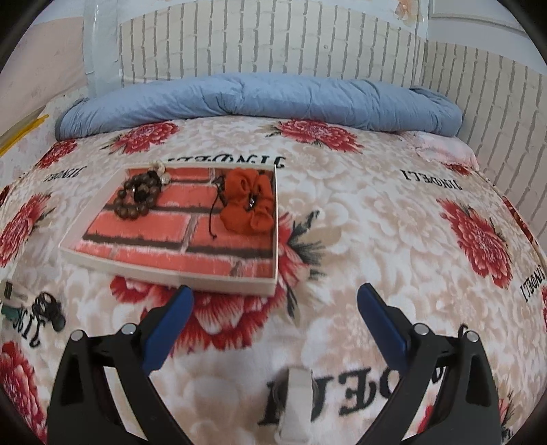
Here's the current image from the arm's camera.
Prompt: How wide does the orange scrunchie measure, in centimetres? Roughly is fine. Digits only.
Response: 7

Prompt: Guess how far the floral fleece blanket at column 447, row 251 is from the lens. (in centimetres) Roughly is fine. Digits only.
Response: 28

